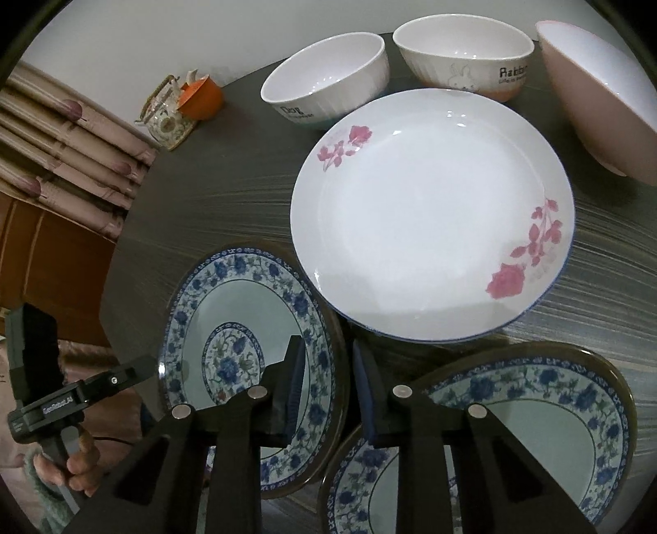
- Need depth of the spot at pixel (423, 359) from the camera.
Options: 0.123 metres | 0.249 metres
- 0.123 metres
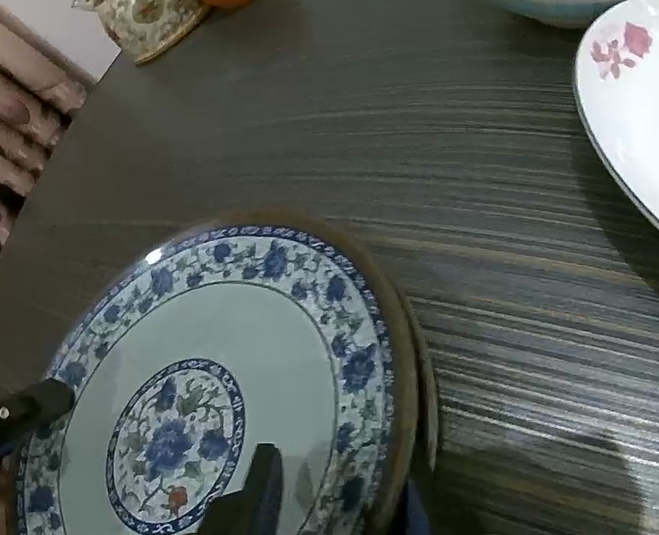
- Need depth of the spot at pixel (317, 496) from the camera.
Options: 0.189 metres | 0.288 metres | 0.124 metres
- 0.124 metres
